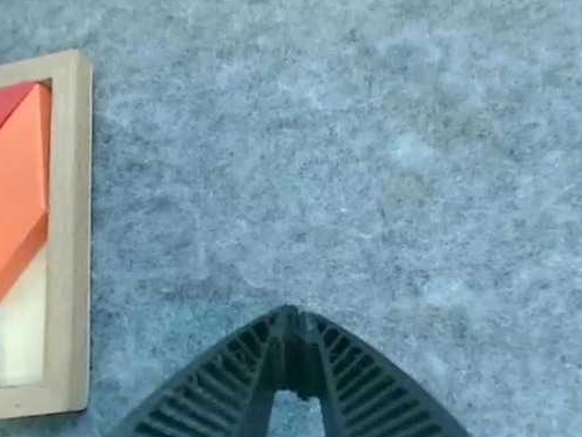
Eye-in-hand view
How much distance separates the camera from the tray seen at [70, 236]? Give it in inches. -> 6.6 in
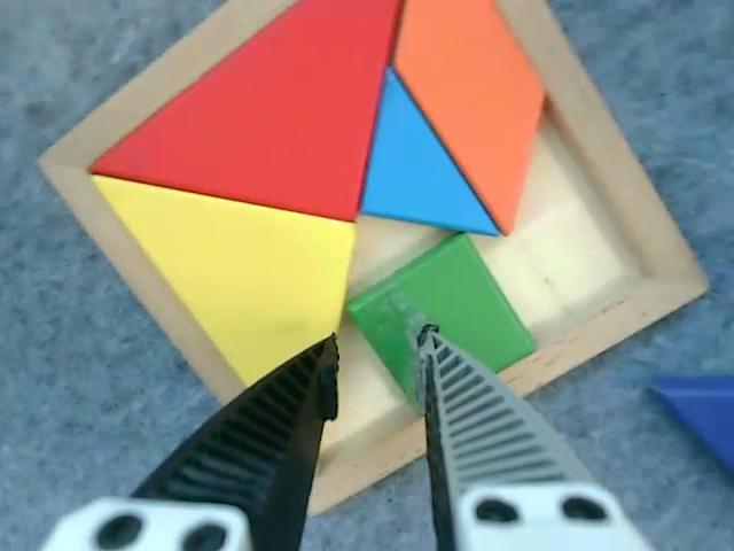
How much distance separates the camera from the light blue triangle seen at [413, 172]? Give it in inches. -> 4.7 in
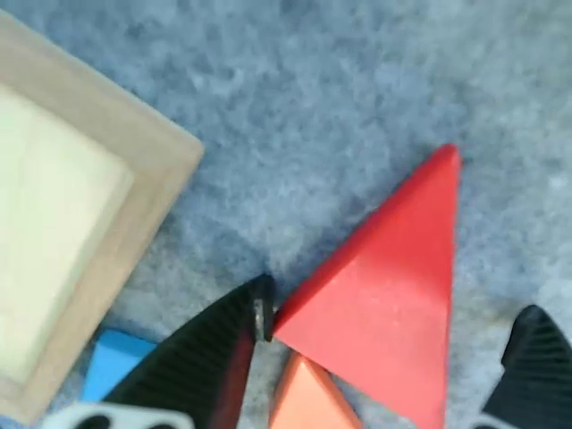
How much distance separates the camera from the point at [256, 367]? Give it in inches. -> 5.0 in
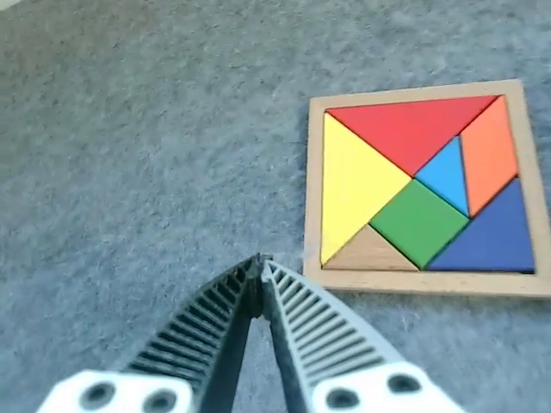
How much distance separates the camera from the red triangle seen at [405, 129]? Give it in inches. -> 8.7 in
